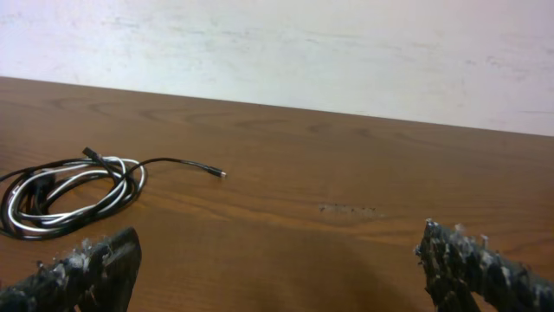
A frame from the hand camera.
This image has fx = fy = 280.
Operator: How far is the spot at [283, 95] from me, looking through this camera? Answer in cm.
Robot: 58.7
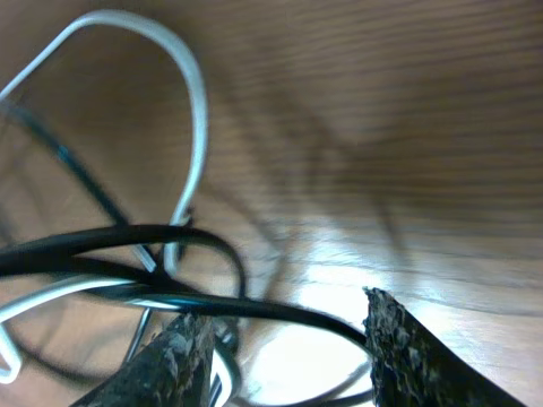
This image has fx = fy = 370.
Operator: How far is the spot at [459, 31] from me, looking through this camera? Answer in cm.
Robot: 12.7
